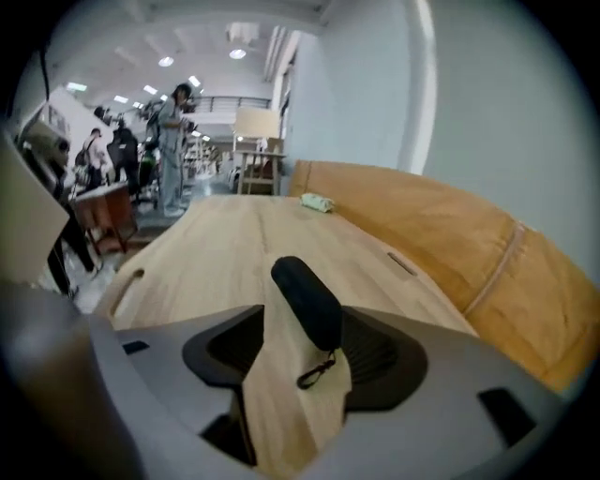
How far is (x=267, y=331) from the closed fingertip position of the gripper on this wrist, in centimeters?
10.8

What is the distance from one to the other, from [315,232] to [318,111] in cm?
126.0

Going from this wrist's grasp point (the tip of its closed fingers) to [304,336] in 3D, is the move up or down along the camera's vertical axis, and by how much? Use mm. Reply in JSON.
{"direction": "down", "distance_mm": 85}

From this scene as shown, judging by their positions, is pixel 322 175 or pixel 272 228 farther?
pixel 322 175

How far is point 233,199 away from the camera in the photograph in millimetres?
678

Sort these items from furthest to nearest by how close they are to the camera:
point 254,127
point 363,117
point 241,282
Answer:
point 254,127 > point 363,117 > point 241,282

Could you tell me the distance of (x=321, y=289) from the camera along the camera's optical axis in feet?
0.577

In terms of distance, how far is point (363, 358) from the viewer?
70 millimetres

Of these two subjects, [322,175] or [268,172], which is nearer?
[322,175]

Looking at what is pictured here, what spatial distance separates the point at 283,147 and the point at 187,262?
254.1cm

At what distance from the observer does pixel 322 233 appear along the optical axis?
0.463 m

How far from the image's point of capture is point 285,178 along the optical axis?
1.549 meters

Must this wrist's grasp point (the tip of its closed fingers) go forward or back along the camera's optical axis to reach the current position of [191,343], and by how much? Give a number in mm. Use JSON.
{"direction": "back", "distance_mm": 62}

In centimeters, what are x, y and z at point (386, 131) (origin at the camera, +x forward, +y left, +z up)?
(45.6, -36.2, 43.7)

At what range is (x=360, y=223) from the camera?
23.20 inches

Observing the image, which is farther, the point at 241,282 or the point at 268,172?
the point at 268,172

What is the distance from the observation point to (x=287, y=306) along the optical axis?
8.39 inches

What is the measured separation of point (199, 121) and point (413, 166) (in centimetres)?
633.6

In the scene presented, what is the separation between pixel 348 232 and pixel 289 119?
2440 mm

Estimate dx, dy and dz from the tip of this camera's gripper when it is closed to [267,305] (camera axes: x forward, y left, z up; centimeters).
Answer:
(10.2, 4.4, -5.6)

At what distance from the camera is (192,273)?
22.8 cm

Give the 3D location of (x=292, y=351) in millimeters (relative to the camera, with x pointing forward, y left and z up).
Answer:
(152, 10, -147)

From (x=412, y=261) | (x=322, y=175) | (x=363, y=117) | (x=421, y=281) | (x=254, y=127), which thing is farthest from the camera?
(x=254, y=127)

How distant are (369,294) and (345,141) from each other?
84.0 centimetres

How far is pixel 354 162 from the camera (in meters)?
0.667

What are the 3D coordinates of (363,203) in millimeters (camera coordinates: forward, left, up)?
(574, -274, 140)

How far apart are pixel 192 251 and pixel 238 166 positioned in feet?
9.577
